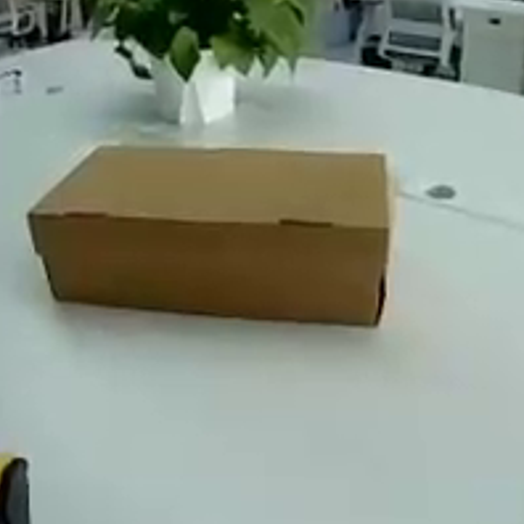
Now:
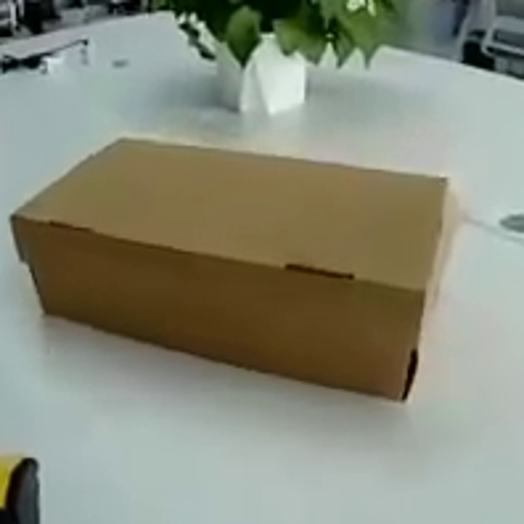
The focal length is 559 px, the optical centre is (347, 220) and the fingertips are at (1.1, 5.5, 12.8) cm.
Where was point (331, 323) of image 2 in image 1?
[310, 268]
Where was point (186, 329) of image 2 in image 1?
[182, 293]
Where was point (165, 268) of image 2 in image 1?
[169, 240]
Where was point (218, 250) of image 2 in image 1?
[215, 217]
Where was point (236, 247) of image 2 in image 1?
[230, 214]
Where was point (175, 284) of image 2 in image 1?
[183, 251]
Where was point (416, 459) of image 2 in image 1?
[394, 367]
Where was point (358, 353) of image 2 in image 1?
[335, 289]
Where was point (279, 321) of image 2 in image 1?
[263, 273]
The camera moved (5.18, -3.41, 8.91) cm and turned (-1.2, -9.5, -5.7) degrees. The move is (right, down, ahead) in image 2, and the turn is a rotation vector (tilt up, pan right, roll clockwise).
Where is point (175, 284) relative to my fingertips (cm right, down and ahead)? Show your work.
In image 1: (183, 251)
Lens distortion: small
Corrected for the turn = (183, 251) rotated by (1.2, 9.5, 5.7) degrees = (278, 227)
Parallax in x = 278 - 175 = 103 px
Pixels from centre = 278 - 347 = -69 px
Depth = (focal length * move right - pixels from centre * move ahead) / parallax = (559 * 5.18 - (-69) * 8.91) / 103 = (2895.62 - (-614.79)) / 103 = 3510.41 / 103 = 34.1 cm
Right of the camera ~ -10.9 cm
Down from the camera ~ 4.0 cm
From the fingertips = (right, down, depth) - fingertips = (-10.9, 4.0, 34.1) - (1.1, 5.5, 12.8) = (-12.0, -1.5, 21.3) cm
Between the fingers? no
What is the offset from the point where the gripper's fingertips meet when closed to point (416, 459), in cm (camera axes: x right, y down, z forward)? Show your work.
In image 1: (394, 367)
Lens distortion: too large to triangulate
Depth by eye ~ 30.4 cm
Right of the camera ~ 4.0 cm
Down from the camera ~ 13.9 cm
From the fingertips = (right, down, depth) - fingertips = (4.0, 13.9, 30.4) - (1.1, 5.5, 12.8) = (2.9, 8.4, 17.6) cm
Between the fingers? no
